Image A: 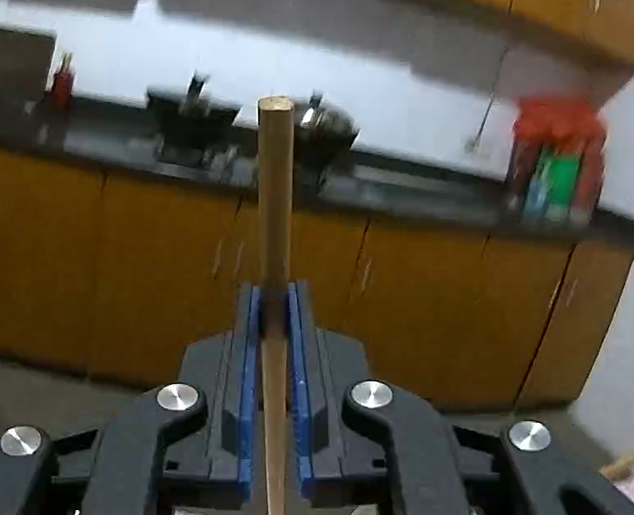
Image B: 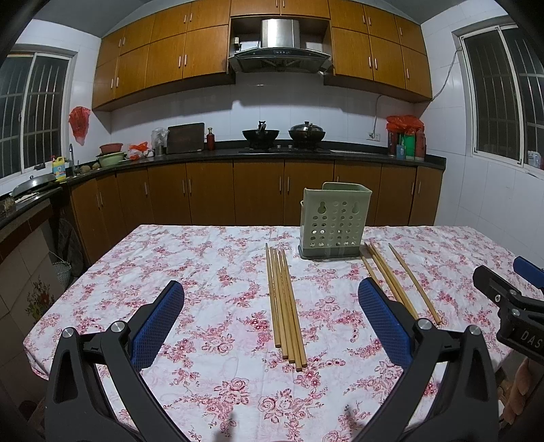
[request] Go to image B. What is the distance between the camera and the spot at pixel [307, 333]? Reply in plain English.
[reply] Estimated at 0.24m.
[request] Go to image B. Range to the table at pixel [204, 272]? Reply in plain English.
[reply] 0.37m, roughly.
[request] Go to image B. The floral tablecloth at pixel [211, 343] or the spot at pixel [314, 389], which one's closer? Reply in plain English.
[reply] The spot at pixel [314, 389] is nearer the lens.
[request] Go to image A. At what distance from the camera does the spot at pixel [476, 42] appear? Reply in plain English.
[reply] 1.94m from the camera.
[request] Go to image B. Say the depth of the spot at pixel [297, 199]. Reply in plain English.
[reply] Its depth is about 1.59m.
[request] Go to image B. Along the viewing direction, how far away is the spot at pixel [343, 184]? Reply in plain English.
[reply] About 0.42m.
